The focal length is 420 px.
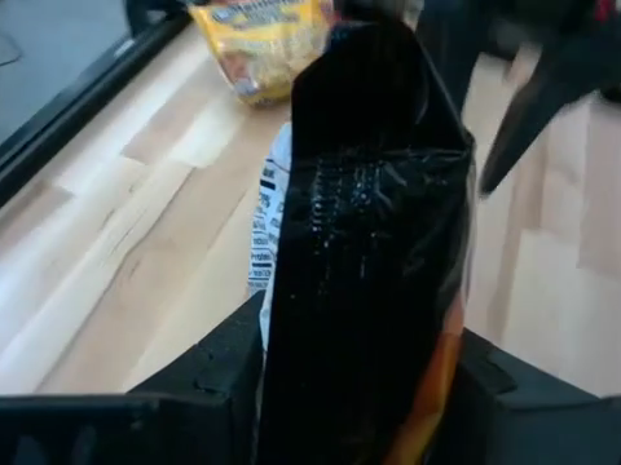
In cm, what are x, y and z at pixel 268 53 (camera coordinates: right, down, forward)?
(-4.0, -16.9, 39.4)

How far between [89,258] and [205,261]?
0.295 feet

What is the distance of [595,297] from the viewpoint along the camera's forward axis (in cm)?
30.6

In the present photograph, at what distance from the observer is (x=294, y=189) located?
72 mm

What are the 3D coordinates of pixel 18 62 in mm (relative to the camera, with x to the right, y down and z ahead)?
(-1321, -770, 1829)

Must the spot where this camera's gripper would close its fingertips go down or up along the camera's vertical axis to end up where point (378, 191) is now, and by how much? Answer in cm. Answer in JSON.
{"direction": "up", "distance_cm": 2.7}

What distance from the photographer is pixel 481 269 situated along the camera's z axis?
0.32 meters

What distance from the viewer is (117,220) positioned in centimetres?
33.6

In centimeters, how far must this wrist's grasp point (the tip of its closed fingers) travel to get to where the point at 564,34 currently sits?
18.3

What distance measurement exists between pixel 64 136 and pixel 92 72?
0.08 metres

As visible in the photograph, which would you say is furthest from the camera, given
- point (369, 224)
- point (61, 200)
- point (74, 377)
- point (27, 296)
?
point (61, 200)

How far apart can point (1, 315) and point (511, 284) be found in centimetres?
36.9

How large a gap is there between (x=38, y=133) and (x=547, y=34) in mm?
397

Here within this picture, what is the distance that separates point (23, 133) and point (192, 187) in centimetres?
16.9

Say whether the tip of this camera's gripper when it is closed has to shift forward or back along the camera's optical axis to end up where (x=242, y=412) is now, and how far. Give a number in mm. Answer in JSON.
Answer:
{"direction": "back", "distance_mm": 41}

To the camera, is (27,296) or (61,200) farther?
(61,200)

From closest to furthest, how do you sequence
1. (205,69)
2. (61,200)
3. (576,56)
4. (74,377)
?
(576,56)
(74,377)
(61,200)
(205,69)

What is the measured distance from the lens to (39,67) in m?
1.81

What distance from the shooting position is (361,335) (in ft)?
0.22

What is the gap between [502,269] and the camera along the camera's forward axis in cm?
31.9

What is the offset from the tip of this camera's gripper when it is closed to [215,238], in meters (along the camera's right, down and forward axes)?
(-0.081, -0.016, 0.219)

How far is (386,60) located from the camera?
0.239ft

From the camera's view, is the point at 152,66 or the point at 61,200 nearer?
the point at 61,200

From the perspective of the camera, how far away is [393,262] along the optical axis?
6.8 centimetres

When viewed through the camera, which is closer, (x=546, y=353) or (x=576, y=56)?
(x=576, y=56)

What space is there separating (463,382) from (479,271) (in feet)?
0.88

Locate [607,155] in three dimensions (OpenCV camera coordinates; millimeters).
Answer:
(267, -69, 385)
